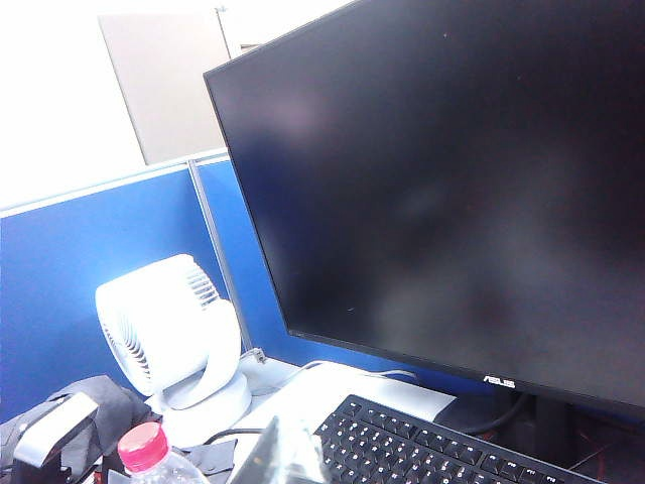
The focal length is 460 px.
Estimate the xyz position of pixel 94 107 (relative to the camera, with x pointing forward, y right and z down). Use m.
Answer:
(1.743, -0.886, -0.504)

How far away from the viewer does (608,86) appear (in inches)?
11.24

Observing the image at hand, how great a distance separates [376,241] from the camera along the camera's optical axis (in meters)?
0.463

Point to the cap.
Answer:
(144,446)

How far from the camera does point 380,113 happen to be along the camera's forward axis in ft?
1.328

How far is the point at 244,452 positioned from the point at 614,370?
47.4 cm

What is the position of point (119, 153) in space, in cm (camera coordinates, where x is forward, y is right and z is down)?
(180.4, -81.9, -34.0)

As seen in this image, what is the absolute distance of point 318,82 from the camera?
1.442 ft

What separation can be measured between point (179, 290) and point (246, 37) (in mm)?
1922

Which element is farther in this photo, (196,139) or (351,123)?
(196,139)

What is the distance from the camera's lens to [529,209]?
34.6 cm

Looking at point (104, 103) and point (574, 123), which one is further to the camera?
point (104, 103)

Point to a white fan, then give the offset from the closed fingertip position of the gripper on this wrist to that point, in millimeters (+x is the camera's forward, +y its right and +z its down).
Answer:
(172, 334), offset (598, -226, 104)

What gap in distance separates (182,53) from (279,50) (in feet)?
6.037

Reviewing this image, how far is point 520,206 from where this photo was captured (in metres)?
0.350

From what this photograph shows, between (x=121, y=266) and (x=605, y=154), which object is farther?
(x=121, y=266)

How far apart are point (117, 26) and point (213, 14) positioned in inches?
19.31

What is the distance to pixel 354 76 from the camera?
1.342 ft

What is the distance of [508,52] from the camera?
317 millimetres
